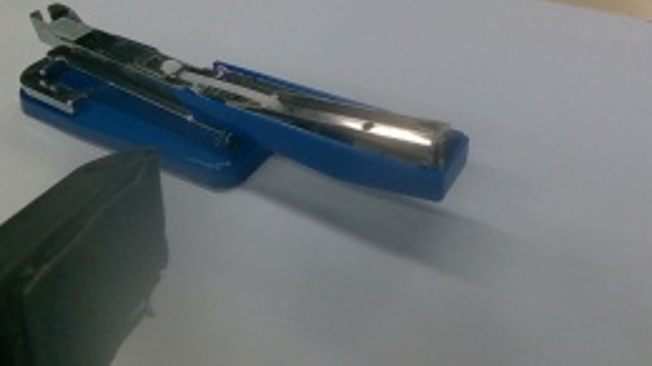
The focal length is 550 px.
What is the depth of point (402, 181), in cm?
17.4
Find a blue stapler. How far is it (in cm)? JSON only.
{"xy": [221, 116], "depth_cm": 20.6}
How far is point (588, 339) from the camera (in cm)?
15.9
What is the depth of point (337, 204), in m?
0.204
